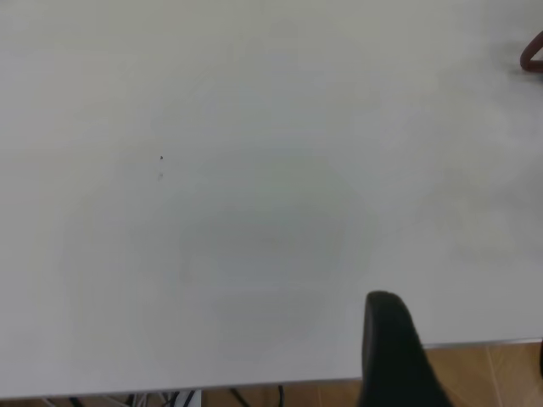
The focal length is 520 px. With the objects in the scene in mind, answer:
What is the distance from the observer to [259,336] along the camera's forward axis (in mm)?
471

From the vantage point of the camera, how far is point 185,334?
47.4 cm

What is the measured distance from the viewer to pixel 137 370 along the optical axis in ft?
1.514

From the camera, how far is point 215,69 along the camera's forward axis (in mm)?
599

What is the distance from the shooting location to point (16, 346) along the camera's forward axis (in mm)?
474

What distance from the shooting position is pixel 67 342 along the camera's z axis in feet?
1.556

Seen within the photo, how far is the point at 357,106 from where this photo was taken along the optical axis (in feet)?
1.877

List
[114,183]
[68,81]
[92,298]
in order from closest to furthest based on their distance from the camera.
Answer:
[92,298] → [114,183] → [68,81]

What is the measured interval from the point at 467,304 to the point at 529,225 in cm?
10.5

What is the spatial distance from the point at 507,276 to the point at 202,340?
288 mm

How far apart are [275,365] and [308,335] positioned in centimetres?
3.9

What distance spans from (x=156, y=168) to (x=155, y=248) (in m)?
0.091

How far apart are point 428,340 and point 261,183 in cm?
22.0

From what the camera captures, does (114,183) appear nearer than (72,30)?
Yes

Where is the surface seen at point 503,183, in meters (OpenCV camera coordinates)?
(0.227, -0.026, 0.527)

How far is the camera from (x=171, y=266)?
50.1 centimetres

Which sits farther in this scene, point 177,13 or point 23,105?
point 177,13

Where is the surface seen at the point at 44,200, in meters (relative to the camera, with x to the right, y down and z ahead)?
(-0.237, -0.009, 0.535)

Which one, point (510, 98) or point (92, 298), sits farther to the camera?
point (510, 98)

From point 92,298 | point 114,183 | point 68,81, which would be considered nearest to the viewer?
point 92,298

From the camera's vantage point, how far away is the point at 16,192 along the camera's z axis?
54.0cm

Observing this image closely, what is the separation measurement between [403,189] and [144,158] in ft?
0.891

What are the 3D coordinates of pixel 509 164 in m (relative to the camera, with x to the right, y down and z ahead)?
(0.237, -0.046, 0.536)
